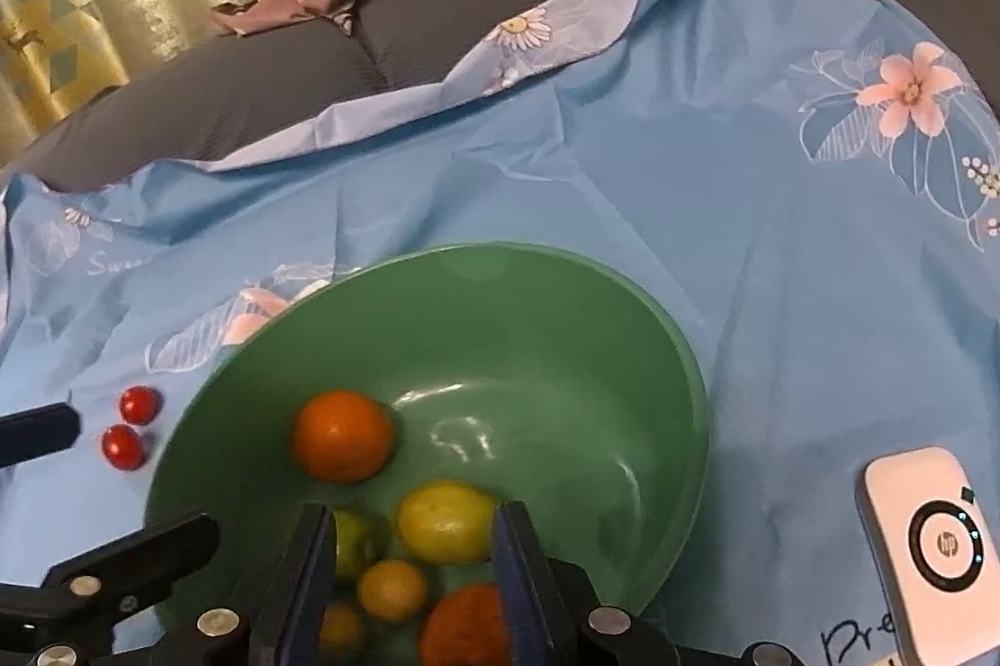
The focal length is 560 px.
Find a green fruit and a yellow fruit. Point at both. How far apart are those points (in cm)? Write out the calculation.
Green fruit: at (358, 546), depth ≈ 21.2 cm
Yellow fruit: at (444, 518), depth ≈ 20.2 cm
Offset in the image plane ≈ 3.6 cm
Depth offset = 21.2 − 20.2 = 1.0 cm
Distance = √(offset in the image plane² + depth offset²) = √(3.6² + 1.0²) = 3.7 cm
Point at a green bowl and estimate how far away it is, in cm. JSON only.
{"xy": [528, 376], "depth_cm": 25.6}
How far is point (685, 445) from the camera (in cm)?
15.0
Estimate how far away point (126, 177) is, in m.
0.55
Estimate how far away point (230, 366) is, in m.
0.24
